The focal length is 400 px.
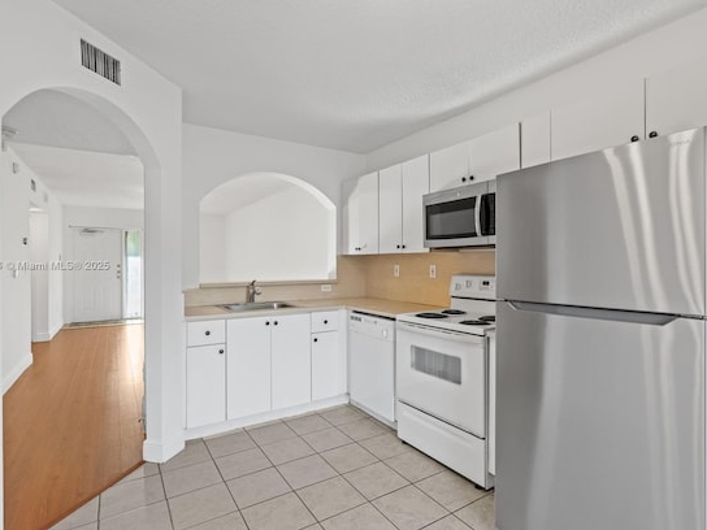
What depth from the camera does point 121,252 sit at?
8567 mm

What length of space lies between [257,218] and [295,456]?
6073 millimetres

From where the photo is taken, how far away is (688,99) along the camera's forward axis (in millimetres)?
1732

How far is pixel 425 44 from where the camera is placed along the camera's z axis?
85.8 inches

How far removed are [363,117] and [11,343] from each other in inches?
163

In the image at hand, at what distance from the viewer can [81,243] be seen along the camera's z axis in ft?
27.0

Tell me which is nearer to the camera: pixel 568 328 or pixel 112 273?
pixel 568 328

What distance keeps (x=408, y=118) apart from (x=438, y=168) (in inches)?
24.1

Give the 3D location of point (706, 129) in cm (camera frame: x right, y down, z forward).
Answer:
(105, -40, 118)

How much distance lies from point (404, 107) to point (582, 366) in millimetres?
2263

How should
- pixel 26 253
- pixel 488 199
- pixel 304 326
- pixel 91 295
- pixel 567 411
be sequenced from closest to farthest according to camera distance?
pixel 567 411 → pixel 488 199 → pixel 304 326 → pixel 26 253 → pixel 91 295

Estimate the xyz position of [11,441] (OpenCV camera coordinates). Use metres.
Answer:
(-2.39, 1.23, 2.85)

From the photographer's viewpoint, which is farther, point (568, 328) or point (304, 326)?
point (304, 326)

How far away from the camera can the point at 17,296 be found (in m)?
4.45

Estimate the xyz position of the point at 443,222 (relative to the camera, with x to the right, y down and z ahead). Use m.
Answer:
(0.64, -0.30, 2.85)

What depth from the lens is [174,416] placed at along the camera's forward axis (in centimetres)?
270

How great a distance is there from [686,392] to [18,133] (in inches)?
174

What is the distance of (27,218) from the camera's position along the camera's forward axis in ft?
16.0

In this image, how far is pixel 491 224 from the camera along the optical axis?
247 centimetres

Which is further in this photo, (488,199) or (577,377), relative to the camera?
(488,199)

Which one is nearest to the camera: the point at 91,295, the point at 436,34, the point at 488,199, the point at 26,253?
the point at 436,34

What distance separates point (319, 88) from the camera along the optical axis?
274 cm

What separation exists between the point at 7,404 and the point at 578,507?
4.44 m
